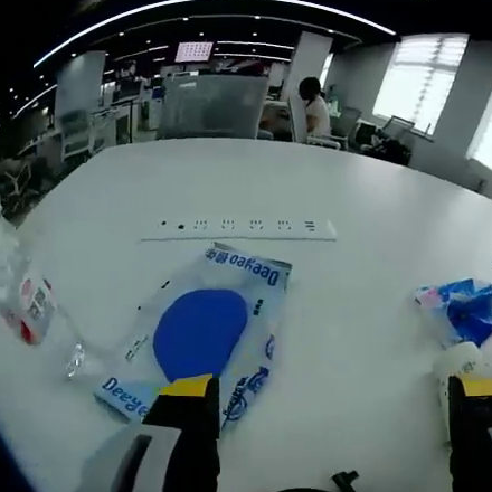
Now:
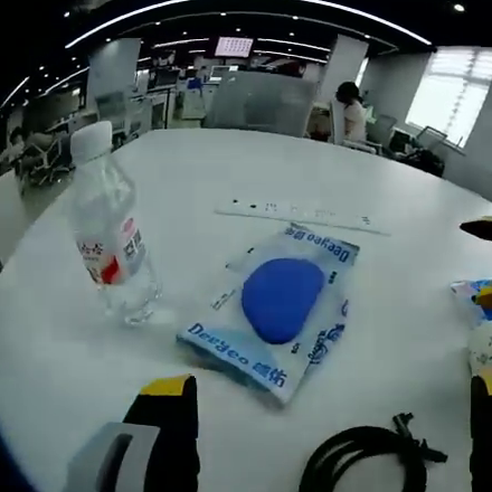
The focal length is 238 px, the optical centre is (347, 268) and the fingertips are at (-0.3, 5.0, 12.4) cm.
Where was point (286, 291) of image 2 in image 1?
[203, 331]
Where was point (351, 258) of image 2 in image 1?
[282, 280]
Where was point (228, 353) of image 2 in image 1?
[139, 412]
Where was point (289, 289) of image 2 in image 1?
[205, 328]
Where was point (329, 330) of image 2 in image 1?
[251, 376]
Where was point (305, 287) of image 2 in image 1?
[225, 324]
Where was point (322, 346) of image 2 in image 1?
[240, 398]
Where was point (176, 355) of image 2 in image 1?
[95, 414]
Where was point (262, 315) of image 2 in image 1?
[174, 364]
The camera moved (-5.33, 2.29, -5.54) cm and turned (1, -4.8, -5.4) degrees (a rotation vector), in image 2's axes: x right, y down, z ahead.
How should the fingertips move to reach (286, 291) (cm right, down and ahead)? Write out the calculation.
In image 1: (203, 331)
Lens distortion: too large to triangulate
Depth by eye ~ 23.3 cm
Right of the camera = (x - centre x) * depth / focal length = (286 - 347) * 23.3 / 238 = -6.0 cm
Down from the camera = (y - centre y) * depth / focal length = (291 - 268) * 23.3 / 238 = 2.3 cm
From the fingertips = (right, down, depth) - fingertips = (-6.0, 2.3, 23.3) - (-0.3, 5.0, 12.4) = (-5.7, -2.7, 10.9) cm
Between the fingers? no
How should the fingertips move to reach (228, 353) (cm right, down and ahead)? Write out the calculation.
In image 1: (139, 412)
Lens distortion: too large to triangulate
Depth by eye ~ 17.1 cm
Right of the camera ~ -9.9 cm
Down from the camera ~ 7.1 cm
From the fingertips = (right, down, depth) - fingertips = (-9.9, 7.1, 17.1) - (-0.3, 5.0, 12.4) = (-9.6, 2.1, 4.7) cm
Between the fingers? no
